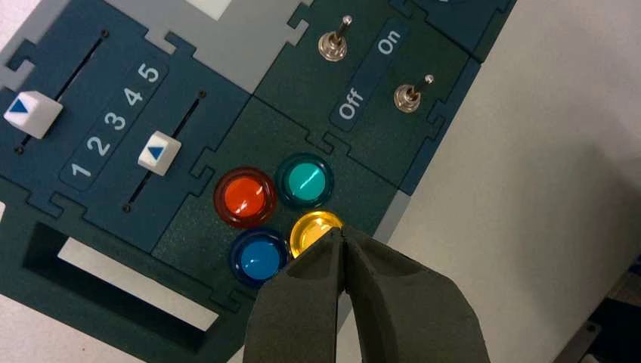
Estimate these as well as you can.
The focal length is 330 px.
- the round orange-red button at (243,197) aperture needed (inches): 1.3
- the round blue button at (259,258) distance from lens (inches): 6.7
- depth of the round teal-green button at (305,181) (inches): 6.9
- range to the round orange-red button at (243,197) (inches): 6.7
